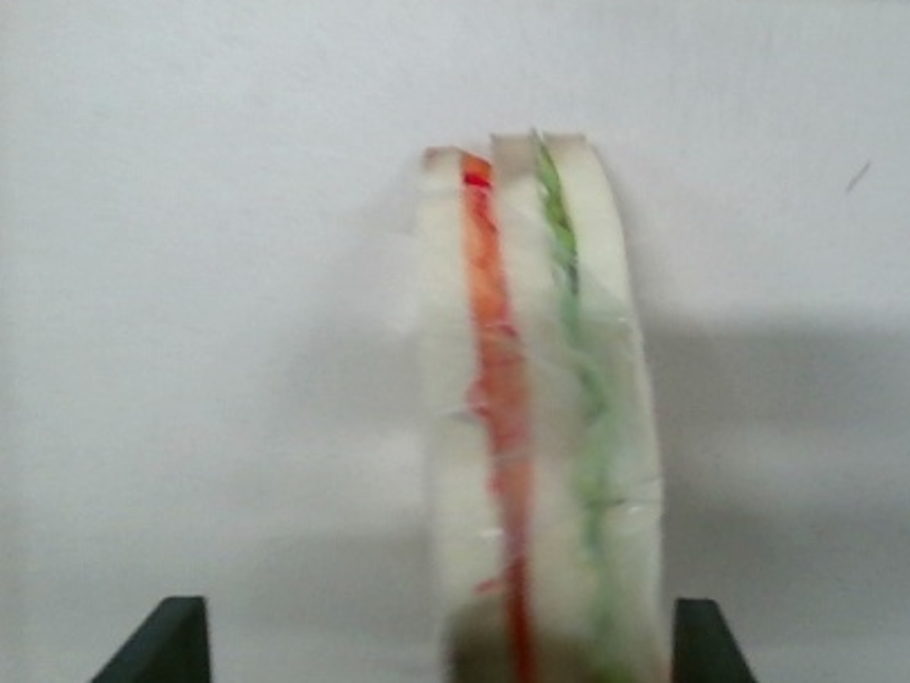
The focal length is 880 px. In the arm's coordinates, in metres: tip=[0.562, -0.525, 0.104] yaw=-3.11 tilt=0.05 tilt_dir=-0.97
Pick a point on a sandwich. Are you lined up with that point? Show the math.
Sandwich: at (530, 440)
Spot straight below the gripper: (448, 618)
Gap right in the image ≈ 0.015 m
Gap up in the image ≈ 0.036 m
Image right, in the arm's axes = (cos(yaw), sin(yaw)) = (cos(-3.11), sin(-3.11)) = (-1.000, -0.032)
Image up, in the arm's axes = (-sin(yaw), cos(yaw)) = (0.032, -1.000)
Move = gap right × image right + gap up × image up = 0.015 × (-1.000, -0.032) + 0.036 × (0.032, -1.000) = (-0.014, -0.036) m
Goal = tip + move = (0.562, -0.525) + (-0.014, -0.036) = (0.548, -0.561) m
Length of the move = √((-0.014)² + (-0.036)²) = 0.039 m
Lined up (within 0.02 m)? 0.039 ≥ 0.02, so no
